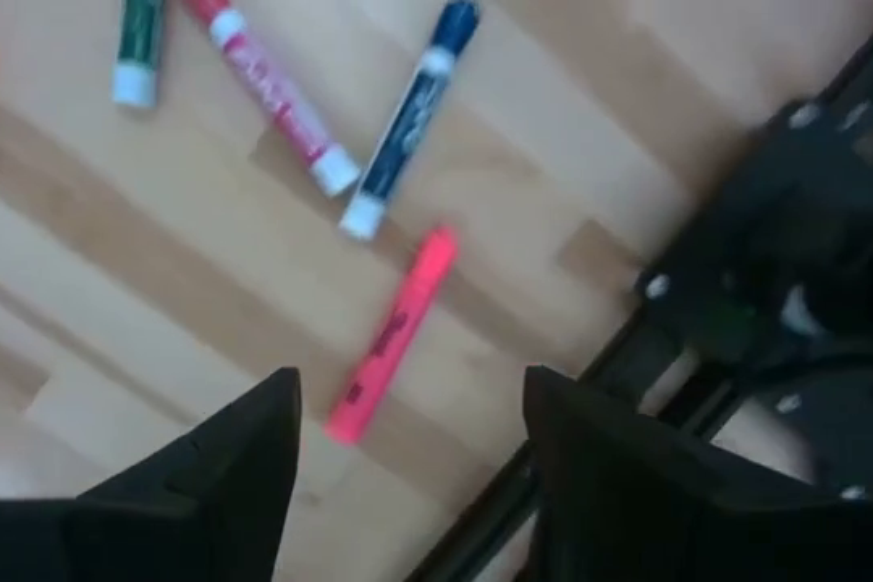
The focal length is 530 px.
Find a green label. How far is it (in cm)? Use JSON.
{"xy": [143, 25], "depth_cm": 22.5}
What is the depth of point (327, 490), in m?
0.293
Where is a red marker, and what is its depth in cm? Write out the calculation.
Pixel: (369, 385)
Opposite edges: (339, 440), (450, 231)
Size in the image = √((450 - 339)² + (440 - 231)²) = 237 px
Real size ≈ 12.1 cm
Depth = focal length × real size / size in the image = 530 × 12.1 / 237 = 27.1 cm
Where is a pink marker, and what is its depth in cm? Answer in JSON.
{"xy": [275, 91], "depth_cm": 23.5}
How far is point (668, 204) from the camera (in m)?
0.276
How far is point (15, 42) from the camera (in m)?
0.236
